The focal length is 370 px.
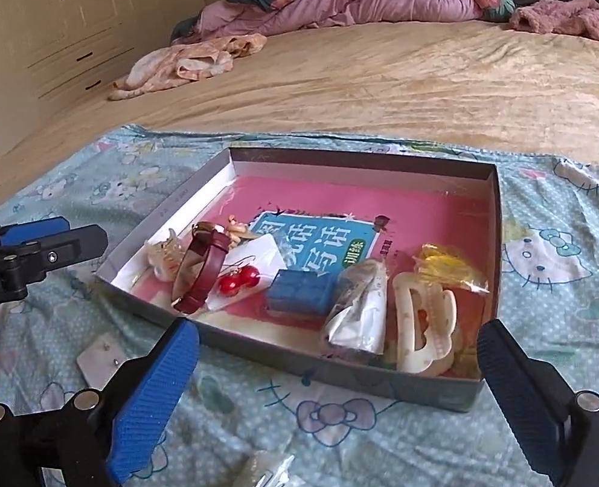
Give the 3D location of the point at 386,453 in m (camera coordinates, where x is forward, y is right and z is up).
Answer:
(0.181, 0.046, -0.119)

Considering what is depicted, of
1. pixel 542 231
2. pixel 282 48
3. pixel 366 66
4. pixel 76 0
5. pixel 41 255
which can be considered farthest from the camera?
pixel 76 0

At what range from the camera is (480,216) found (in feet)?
1.012

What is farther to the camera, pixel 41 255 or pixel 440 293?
pixel 440 293

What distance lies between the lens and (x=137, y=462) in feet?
0.236

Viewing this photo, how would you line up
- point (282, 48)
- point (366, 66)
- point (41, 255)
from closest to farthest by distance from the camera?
1. point (41, 255)
2. point (366, 66)
3. point (282, 48)

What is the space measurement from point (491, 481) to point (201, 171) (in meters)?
0.387

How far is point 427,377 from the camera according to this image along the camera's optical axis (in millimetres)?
171

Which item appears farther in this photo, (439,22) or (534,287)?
(439,22)

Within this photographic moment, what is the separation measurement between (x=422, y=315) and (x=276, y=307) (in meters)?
0.099

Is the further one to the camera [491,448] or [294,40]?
[294,40]

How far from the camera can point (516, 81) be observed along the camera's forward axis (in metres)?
0.574

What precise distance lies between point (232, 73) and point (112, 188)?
23.20 inches

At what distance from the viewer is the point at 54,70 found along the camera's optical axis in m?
1.712

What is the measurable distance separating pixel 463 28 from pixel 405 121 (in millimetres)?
872

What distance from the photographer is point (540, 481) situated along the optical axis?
13.6 centimetres

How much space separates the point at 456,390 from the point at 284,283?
0.446ft

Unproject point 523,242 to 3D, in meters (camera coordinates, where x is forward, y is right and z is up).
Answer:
(0.274, 0.189, -0.001)

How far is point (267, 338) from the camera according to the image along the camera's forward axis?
0.837ft

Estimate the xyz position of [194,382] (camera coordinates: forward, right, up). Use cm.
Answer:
(23.1, -7.2, -9.3)

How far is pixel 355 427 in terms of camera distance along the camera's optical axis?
0.644 feet

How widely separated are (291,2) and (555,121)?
122.9 centimetres

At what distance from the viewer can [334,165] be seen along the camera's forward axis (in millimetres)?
383
